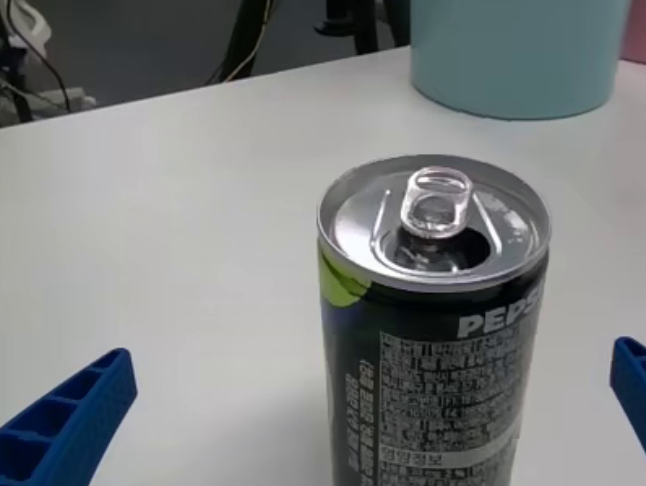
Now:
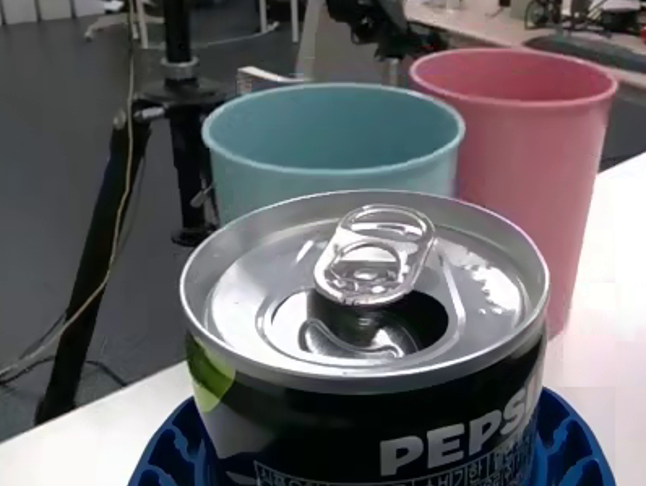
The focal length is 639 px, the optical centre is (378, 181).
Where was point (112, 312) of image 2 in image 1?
hidden
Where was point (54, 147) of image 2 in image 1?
[182, 34]
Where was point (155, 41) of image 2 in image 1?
out of view
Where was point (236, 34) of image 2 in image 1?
out of view
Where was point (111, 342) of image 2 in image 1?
hidden
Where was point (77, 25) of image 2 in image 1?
out of view
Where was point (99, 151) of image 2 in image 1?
[224, 39]
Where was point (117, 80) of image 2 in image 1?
out of view
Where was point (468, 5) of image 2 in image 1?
out of view
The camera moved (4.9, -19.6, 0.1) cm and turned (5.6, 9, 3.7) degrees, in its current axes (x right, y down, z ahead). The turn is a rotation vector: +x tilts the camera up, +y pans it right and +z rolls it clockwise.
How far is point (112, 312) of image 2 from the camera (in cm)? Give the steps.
In image 1: hidden, so can't triangulate
Depth ~ 201.8 cm
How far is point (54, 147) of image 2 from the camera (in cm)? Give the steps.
In image 1: (182, 34)
Lens distortion: small
With the camera's turn undone = (182, 34) rotated by (-5.6, -9, -3.7) degrees = (62, 108)
Shift in y = 108 - 147 = -39 px
Pixels from centre = 108 - 181 = -73 px
Depth = (focal length * move down - pixels from centre * move ahead) / shift = (639 * (-19.6) - (-73) * 0.1) / (-39) = (-12524.4 - (-7.3)) / (-39) = -12517.1 / (-39) = 321.0 cm
